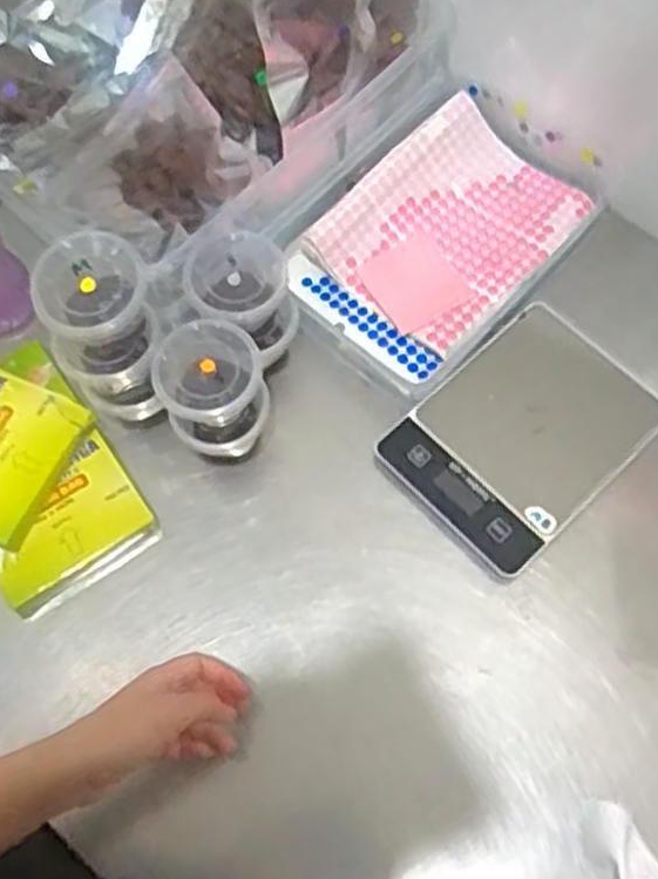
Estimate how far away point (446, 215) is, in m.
0.74
